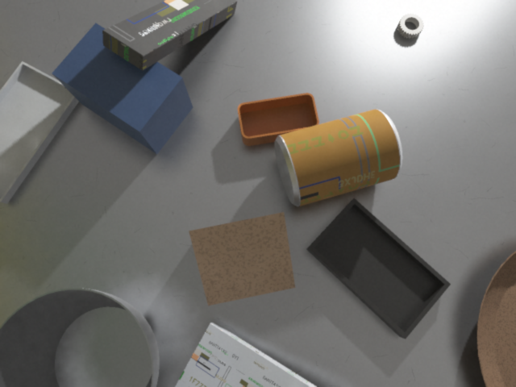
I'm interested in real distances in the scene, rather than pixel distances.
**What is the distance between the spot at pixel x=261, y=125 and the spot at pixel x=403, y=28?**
207 mm.

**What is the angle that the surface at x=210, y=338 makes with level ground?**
13°.

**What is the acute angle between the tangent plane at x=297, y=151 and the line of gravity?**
79°.

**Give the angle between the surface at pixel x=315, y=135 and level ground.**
32°.

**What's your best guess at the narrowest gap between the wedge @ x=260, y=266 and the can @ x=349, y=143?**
16 mm.

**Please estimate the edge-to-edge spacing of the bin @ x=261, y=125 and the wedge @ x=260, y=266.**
89 mm.

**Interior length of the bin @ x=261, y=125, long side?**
80 mm.

